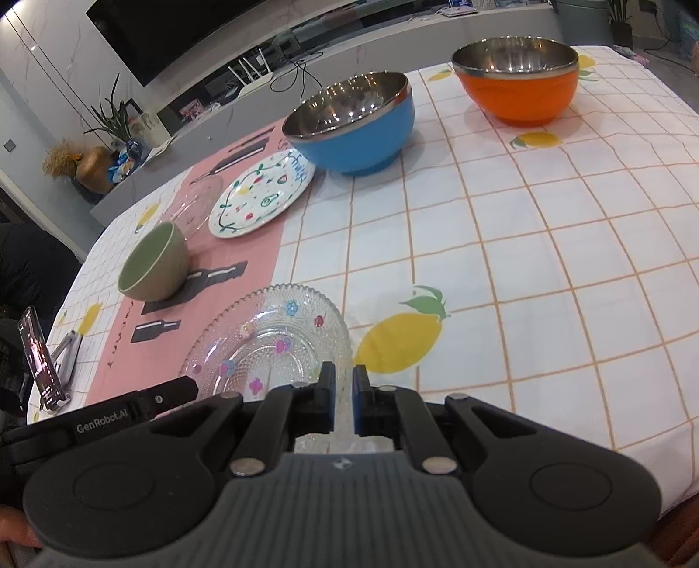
**Question:** how far away is the point at [288, 491] from the camera in this shot
I need it in metres. No need to be exact.
**Answer:** ~0.05 metres

**Question:** The point at [434, 442] — depth, in metres? No need to be exact.
**Answer:** ~0.06 metres

**Question:** Distance of the point at [178, 115] from the lens, in metres? No need to be exact.
**Answer:** ~1.61 metres

**Question:** The point at [555, 239] to the point at [434, 442], how far, in metres? No need to be exact.
**Answer:** ~0.18 metres

